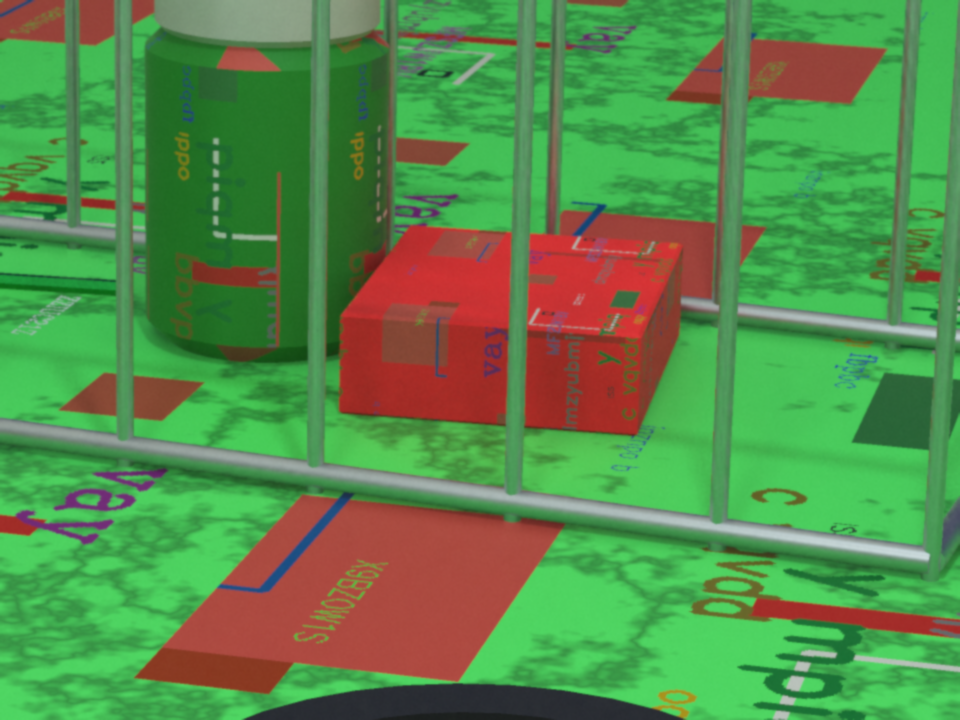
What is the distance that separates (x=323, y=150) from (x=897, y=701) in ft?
0.621

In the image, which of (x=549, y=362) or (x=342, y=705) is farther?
(x=549, y=362)

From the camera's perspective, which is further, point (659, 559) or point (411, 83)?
point (411, 83)

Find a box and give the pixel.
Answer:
[458,330]

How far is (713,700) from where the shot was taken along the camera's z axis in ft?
2.301

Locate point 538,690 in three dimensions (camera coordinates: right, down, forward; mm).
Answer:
(10, 55, 578)

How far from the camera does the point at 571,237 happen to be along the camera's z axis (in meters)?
0.943

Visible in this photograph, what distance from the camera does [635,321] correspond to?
2.844ft

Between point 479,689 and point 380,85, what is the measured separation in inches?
14.00

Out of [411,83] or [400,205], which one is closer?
[400,205]

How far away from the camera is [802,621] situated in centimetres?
74.5

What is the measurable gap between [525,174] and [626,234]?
10.89 inches

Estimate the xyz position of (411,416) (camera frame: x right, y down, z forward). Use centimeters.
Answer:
(-1.7, 1.4, 87.2)

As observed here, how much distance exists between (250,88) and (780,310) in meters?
0.164

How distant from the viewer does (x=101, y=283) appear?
3.190 feet

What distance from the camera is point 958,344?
93.4 centimetres

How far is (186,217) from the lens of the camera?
35.61 inches

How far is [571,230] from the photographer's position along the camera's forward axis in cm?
105.5
